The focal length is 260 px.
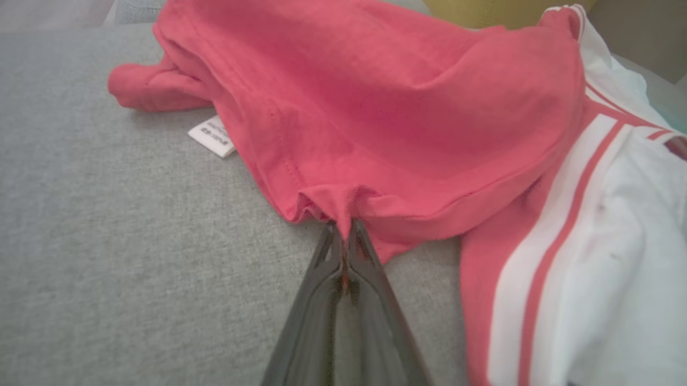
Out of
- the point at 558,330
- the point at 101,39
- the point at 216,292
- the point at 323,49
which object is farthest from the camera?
the point at 101,39

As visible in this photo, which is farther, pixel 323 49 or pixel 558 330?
pixel 323 49

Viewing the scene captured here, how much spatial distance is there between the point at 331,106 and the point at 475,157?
0.066 meters

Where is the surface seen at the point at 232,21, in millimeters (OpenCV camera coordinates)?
(-55, -90, 126)

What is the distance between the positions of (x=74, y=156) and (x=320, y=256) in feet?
0.404

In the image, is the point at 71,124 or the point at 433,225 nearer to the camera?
the point at 433,225

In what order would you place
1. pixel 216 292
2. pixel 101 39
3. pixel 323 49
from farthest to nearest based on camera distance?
pixel 101 39 → pixel 323 49 → pixel 216 292

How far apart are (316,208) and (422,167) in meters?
0.050

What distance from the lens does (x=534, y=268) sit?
0.085 metres

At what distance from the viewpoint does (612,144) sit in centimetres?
11.7

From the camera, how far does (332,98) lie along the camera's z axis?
117 millimetres

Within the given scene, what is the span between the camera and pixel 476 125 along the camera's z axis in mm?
103

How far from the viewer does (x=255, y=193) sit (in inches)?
4.49

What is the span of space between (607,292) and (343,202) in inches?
3.50

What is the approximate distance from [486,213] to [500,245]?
0.014 m

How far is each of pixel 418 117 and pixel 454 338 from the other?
0.086 m

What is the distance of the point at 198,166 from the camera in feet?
0.387

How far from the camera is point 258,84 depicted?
11.9 centimetres

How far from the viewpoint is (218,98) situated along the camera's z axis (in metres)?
0.122

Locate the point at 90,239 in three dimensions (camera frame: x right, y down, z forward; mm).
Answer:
(-93, 13, 92)

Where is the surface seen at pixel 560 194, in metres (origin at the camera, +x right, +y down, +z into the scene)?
(0.095, -0.005, 0.112)

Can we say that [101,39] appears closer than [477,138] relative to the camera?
No

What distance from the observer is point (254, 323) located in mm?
86
